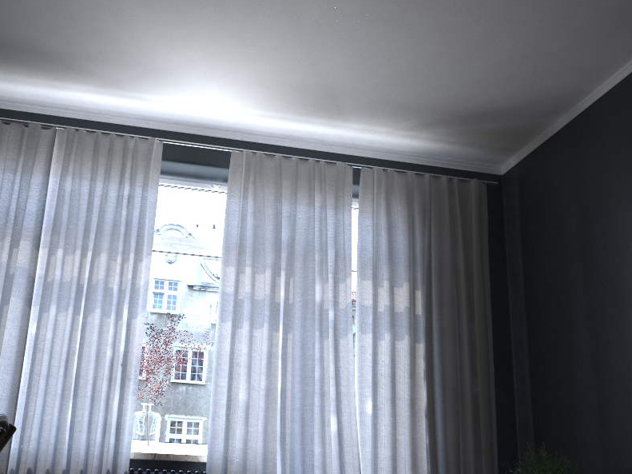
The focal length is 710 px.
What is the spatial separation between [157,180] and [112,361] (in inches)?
46.9

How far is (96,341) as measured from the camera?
4.07 m

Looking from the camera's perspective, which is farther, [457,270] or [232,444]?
[457,270]

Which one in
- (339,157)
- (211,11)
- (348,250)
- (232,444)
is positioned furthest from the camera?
(339,157)

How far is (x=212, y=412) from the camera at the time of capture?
4115 mm

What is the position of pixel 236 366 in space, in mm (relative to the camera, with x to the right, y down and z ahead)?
(-476, 771, 4184)

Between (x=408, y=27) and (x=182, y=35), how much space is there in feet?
3.99

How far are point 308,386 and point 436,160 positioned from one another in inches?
78.4

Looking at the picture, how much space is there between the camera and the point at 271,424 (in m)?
4.12

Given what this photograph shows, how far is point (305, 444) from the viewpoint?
13.6 feet

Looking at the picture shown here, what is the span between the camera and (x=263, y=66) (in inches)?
163

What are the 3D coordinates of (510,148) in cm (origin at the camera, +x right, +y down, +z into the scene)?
(137, -62, 506)

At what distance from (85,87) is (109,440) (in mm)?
2151

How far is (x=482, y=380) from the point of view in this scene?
4.56 metres

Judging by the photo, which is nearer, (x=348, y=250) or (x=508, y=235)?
(x=348, y=250)

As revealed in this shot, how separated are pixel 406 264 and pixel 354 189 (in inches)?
28.0

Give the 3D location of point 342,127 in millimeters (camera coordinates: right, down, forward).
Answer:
(176, -738, 4820)

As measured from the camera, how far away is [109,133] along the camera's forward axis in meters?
4.48

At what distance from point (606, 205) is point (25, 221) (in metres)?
3.41

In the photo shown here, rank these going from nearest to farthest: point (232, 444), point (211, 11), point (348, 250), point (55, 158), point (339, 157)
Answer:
point (211, 11), point (232, 444), point (55, 158), point (348, 250), point (339, 157)

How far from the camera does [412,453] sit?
14.2 feet

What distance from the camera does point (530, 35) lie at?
383 cm

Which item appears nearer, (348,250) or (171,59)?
(171,59)
